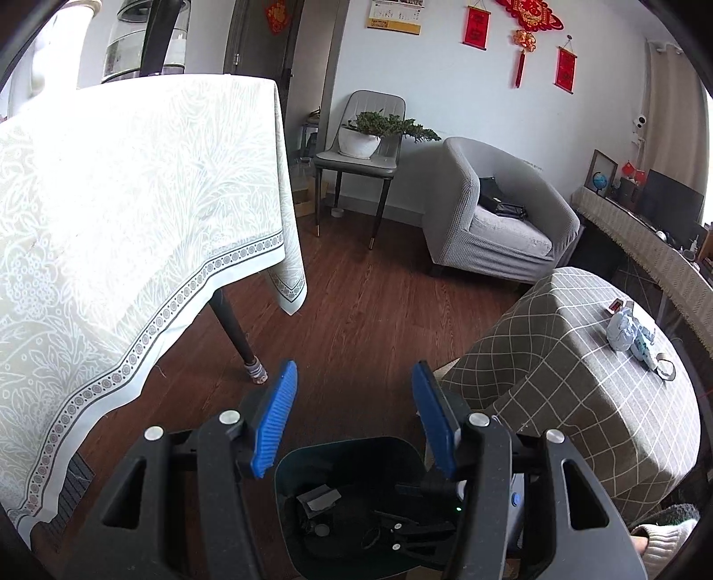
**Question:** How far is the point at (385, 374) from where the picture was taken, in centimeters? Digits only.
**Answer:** 82.1

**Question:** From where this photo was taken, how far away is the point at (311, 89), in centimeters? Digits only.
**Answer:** 205.2

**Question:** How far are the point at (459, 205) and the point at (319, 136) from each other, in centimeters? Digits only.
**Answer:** 107.4

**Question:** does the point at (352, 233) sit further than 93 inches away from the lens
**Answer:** nope

